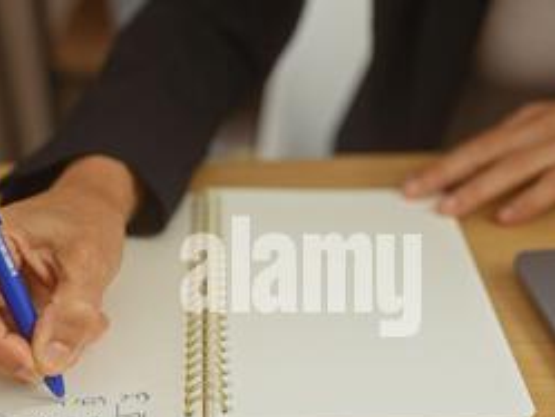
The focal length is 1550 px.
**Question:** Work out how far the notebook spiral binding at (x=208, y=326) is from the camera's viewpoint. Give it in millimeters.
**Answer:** It's 760 mm away.

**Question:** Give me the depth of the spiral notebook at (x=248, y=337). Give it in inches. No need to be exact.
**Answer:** It's about 30 in away.

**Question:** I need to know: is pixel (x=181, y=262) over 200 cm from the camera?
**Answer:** No

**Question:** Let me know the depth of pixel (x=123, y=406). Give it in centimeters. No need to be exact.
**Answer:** About 71 cm.

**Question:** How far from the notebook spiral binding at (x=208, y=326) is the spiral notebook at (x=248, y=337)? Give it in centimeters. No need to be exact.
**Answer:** Looks like 2 cm.

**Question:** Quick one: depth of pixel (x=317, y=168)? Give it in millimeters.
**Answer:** The camera is 953 mm from pixel (x=317, y=168).

